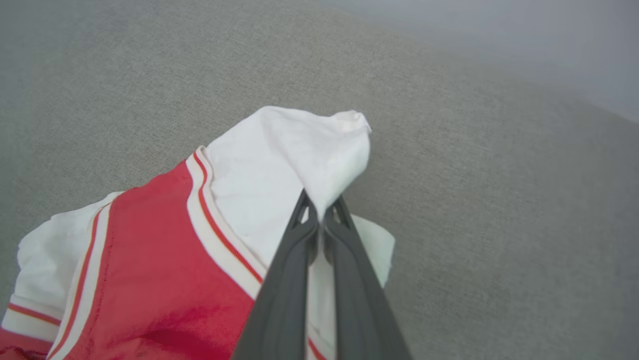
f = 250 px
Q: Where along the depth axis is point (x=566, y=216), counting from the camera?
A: 7.5 inches
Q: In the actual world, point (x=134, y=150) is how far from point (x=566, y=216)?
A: 14.7 inches
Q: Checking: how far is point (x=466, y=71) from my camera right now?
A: 9.4 inches
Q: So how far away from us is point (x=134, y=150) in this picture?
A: 8.3 inches
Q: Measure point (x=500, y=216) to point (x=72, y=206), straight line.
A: 14.1 inches
